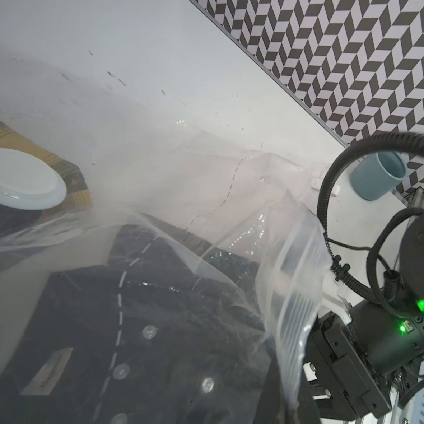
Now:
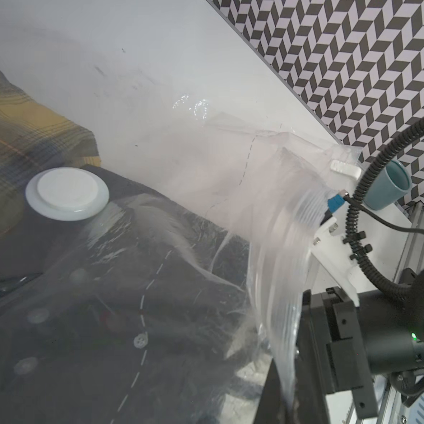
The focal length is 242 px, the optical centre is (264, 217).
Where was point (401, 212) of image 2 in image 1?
[399, 201]
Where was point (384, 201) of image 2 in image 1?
[379, 191]
